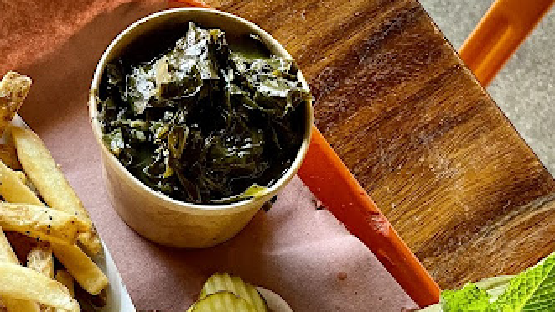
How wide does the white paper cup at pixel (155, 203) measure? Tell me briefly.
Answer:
It measures about 10 cm.
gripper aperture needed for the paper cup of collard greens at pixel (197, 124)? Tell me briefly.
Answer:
Approximately 9 cm.
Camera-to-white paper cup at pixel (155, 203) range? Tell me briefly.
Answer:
Approximately 59 cm.
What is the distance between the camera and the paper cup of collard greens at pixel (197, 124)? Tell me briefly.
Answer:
58 cm.
